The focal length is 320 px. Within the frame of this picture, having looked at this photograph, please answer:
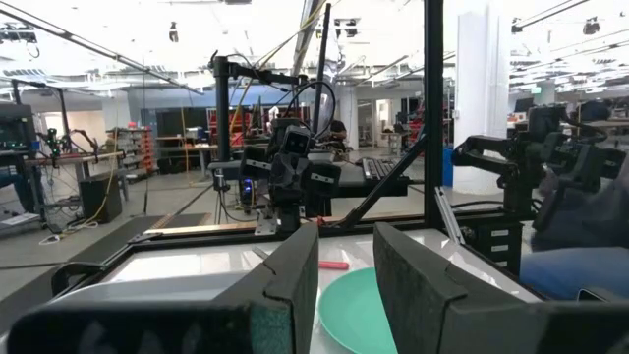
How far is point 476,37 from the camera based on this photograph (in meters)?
3.25

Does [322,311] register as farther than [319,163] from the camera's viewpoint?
No

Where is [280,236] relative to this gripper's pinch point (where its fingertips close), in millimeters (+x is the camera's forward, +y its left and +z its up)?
(538, 85, -96)

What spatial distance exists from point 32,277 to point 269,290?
9.792ft

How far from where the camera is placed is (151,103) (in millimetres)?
4657

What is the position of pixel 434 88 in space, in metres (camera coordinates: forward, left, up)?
(0.684, -0.254, 0.198)

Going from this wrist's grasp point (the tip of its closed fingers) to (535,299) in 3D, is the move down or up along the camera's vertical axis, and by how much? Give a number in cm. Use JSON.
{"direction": "down", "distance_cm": 13.3}

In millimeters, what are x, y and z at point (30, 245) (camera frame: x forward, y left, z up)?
(2761, 2512, -573)

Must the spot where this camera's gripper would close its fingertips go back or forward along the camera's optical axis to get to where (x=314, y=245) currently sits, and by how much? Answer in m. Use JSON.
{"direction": "back", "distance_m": 0.023}

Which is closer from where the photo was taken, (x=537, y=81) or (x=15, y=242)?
(x=15, y=242)

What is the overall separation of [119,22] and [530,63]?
543.4 cm

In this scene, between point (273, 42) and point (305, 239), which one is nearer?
point (305, 239)

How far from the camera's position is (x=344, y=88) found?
4600 mm

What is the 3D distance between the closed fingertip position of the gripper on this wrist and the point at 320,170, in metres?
0.50

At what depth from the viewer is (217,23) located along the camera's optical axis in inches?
170.48

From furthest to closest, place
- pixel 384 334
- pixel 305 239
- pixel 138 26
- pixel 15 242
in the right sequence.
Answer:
1. pixel 138 26
2. pixel 15 242
3. pixel 384 334
4. pixel 305 239

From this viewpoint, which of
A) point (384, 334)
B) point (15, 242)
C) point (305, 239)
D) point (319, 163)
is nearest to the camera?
point (305, 239)

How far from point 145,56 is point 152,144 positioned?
1.22 metres

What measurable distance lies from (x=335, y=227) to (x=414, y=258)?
23.17 inches

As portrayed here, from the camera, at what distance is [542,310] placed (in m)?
0.04

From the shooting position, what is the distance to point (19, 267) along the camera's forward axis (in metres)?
2.36

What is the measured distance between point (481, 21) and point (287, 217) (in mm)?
3518

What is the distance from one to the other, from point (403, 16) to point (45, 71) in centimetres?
482.1

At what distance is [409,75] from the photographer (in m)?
4.61

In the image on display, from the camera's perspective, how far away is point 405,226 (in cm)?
66.7

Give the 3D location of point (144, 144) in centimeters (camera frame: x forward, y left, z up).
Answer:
(461.2, 251.3, 52.3)

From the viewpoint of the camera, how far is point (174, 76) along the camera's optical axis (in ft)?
15.11
